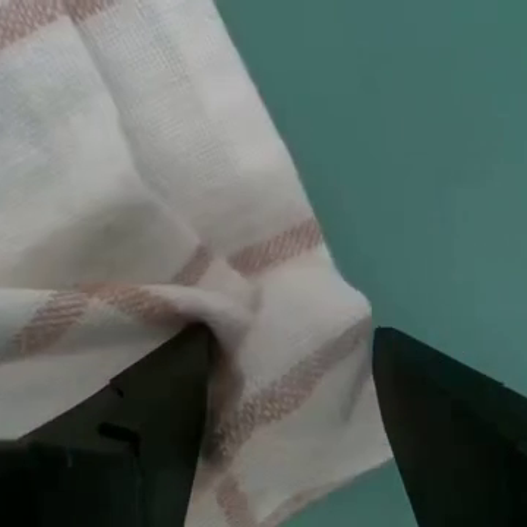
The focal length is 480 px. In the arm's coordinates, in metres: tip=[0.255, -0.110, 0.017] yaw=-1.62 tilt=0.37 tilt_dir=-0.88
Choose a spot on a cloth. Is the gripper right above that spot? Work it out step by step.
Cloth: at (218, 315)
Going straight down, the gripper lands at: (262, 326)
Error right in the picture ≈ -0.015 m
Error up in the picture ≈ 0.006 m
Picture right, in the arm's axes = (cos(yaw), sin(yaw)) = (cos(-1.62), sin(-1.62)) = (-0.049, -0.999)
Picture up, in the arm's axes = (-sin(yaw), cos(yaw)) = (0.999, -0.049)
Move = error right × picture right + error up × picture up = -0.015 × (-0.049, -0.999) + 0.006 × (0.999, -0.049) = (0.007, 0.015) m
New position = tip + move = (0.255, -0.110) + (0.007, 0.015) = (0.262, -0.095) m
Length of the move = √(0.007² + 0.015²) = 0.017 m
Lined up (within 0.02 m)? 0.017 < 0.02, so yes
